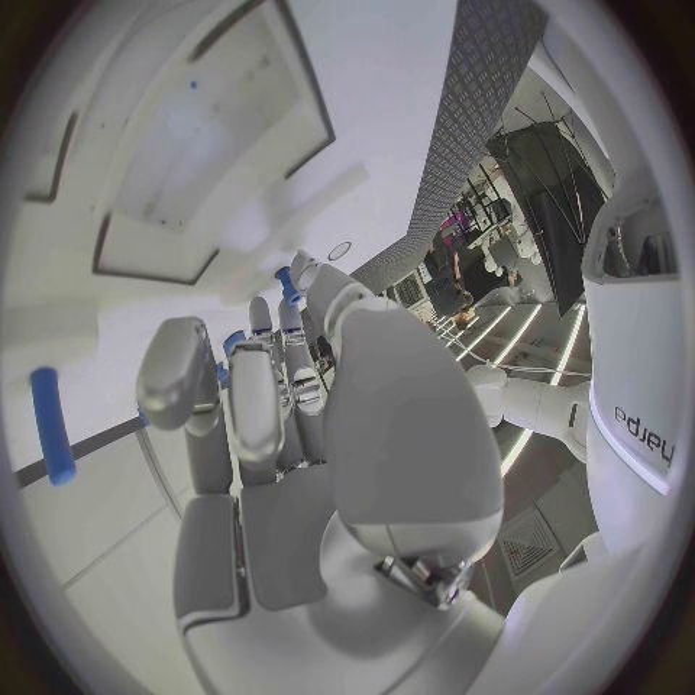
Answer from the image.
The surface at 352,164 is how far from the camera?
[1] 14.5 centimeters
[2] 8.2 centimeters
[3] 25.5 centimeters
2
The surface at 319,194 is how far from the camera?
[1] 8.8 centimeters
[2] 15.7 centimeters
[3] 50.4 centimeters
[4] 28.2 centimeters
1
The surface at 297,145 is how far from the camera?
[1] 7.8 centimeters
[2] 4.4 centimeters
2
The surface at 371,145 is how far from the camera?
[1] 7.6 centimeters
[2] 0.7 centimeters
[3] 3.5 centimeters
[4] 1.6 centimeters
1
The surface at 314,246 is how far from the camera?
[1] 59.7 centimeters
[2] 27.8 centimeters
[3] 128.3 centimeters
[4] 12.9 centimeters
4
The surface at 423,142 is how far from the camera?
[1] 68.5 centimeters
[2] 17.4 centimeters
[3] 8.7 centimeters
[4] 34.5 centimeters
3
